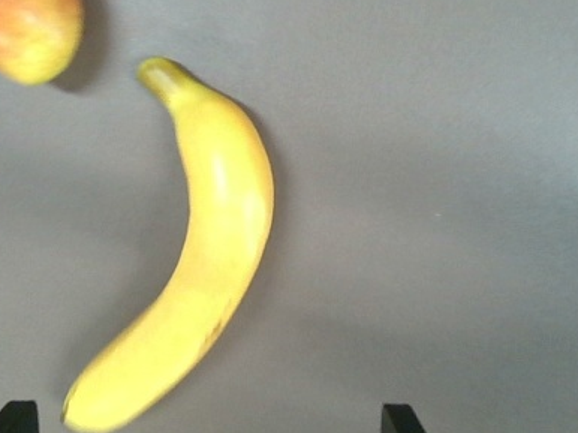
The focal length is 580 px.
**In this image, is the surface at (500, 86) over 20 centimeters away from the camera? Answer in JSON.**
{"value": true}

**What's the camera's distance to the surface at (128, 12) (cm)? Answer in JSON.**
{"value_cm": 27.1}

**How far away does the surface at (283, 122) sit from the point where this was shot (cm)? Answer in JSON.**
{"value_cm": 28.1}

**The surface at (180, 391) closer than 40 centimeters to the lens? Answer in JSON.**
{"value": true}

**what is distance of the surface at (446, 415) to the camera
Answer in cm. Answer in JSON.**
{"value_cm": 31.3}

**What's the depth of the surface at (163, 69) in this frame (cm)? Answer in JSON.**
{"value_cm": 26.5}

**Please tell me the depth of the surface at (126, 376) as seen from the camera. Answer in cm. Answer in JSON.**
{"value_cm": 27.3}

